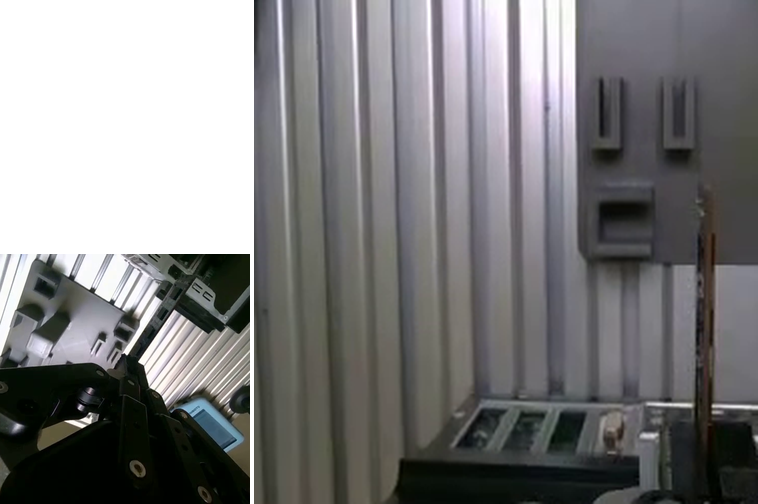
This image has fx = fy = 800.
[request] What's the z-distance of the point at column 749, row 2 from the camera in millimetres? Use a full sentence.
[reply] The camera sees the point at column 749, row 2 at a depth of 376 mm.
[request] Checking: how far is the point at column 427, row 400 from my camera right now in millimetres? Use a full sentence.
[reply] The camera sees the point at column 427, row 400 at a depth of 445 mm.
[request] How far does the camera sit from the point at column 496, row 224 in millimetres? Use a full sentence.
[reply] The point at column 496, row 224 lies at roughly 425 mm from the camera.
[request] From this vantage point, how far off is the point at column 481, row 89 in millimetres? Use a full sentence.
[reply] The point at column 481, row 89 is at a depth of 418 mm.
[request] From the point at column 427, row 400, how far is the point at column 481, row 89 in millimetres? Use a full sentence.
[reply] A straight line from the point at column 427, row 400 to the point at column 481, row 89 would be 169 mm long.
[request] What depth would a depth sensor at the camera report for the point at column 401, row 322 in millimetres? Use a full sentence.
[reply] The point at column 401, row 322 lies at roughly 442 mm from the camera.
